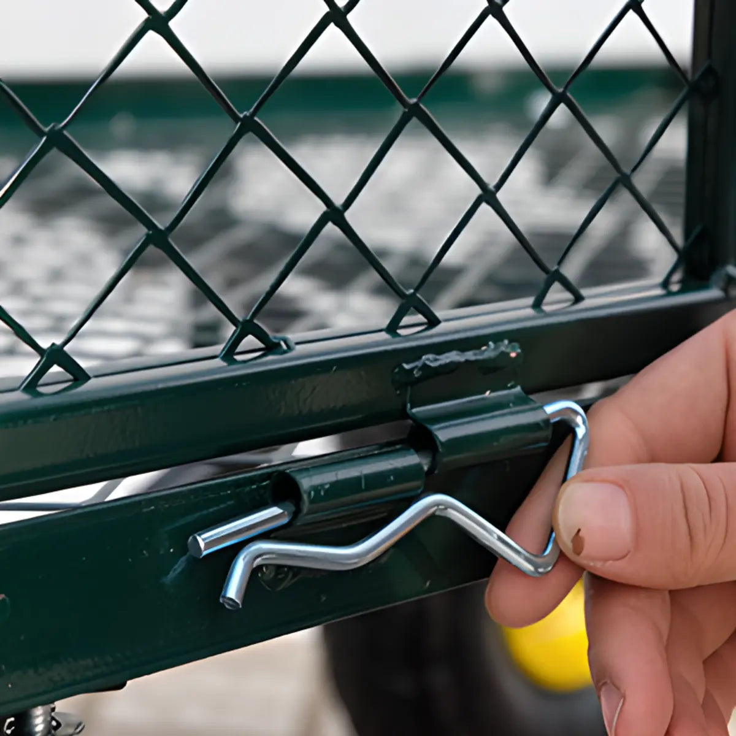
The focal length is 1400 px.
How much extra distance from the camera does the yellow plastic part located at (554,647) have compared with the bent wire latch located at (387,533) (cm)? Just the number.
21.9

How much extra distance from the camera does the spot at pixel (713,552) have compared with the spot at pixel (43,586) (cm)? Just the number.
3.5

Camera distance of the spot at pixel (706,119) (cm)? Just the number.
29.5

The bent wire latch located at (387,533) from the yellow plastic part located at (554,647), distance (cm)? Just the number.
23.5

